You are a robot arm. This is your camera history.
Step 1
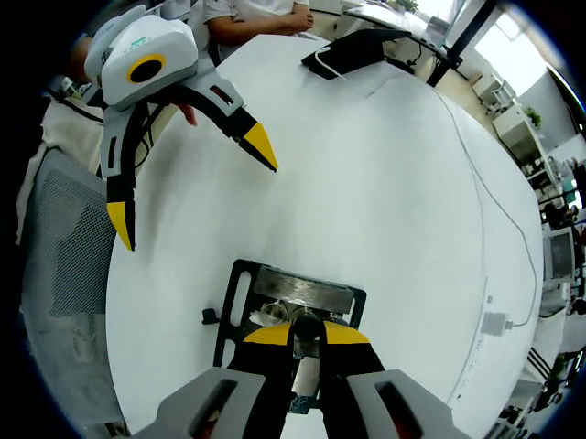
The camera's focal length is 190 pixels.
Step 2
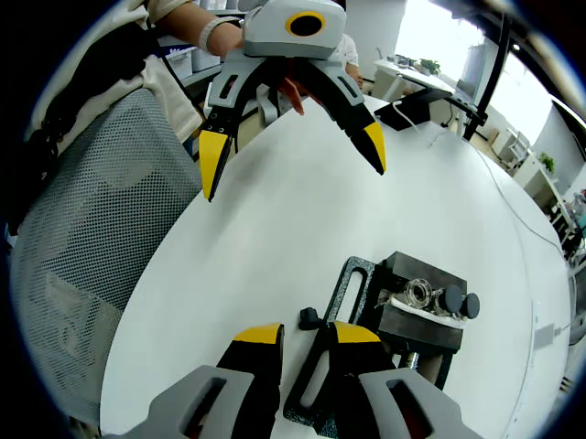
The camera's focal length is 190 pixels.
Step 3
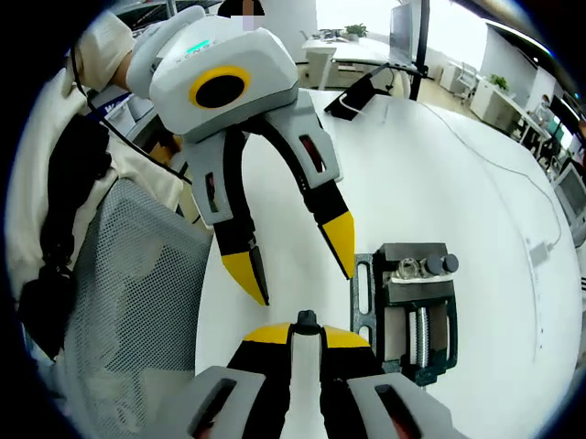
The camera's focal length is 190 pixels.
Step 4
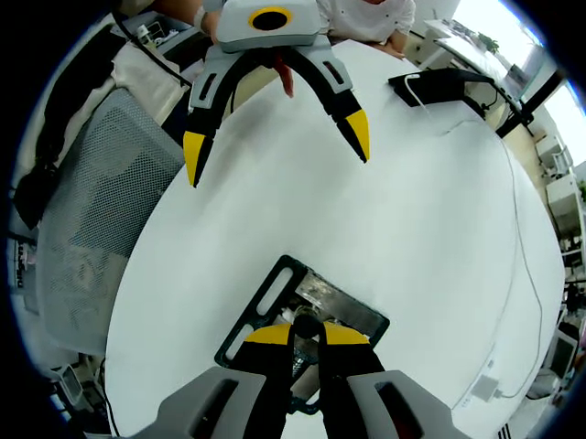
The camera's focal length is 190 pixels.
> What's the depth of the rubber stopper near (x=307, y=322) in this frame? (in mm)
around 119 mm
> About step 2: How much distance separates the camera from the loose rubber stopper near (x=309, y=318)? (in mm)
around 134 mm
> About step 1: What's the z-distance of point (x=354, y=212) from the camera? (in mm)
around 208 mm
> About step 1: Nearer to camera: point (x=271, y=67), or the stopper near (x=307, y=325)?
the stopper near (x=307, y=325)
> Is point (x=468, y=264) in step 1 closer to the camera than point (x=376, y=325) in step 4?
no
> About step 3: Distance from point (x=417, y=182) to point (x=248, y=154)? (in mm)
around 304 mm
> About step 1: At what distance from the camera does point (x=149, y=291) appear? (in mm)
around 163 mm
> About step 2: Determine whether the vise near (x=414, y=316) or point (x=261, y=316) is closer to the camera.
the vise near (x=414, y=316)
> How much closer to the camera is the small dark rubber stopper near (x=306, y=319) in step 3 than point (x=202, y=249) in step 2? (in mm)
51 mm
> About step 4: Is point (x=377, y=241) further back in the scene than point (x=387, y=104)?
no
